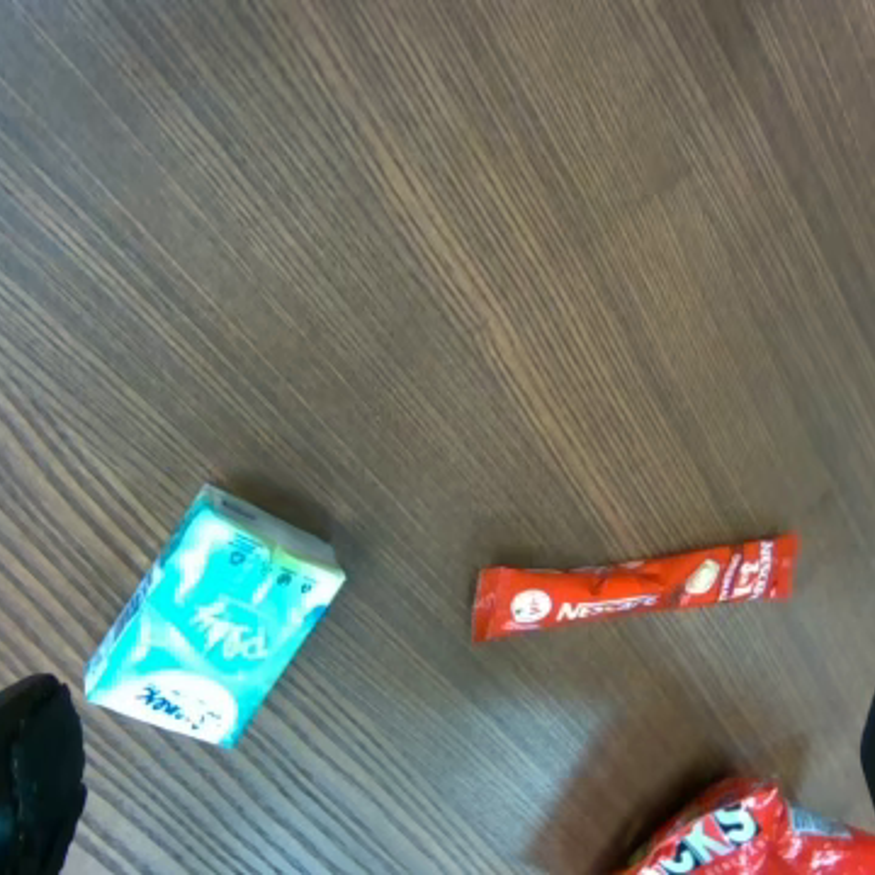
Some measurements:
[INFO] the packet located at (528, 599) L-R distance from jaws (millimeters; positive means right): 21
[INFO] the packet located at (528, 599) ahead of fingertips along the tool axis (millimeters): 171
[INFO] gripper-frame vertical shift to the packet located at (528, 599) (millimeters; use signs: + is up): -113
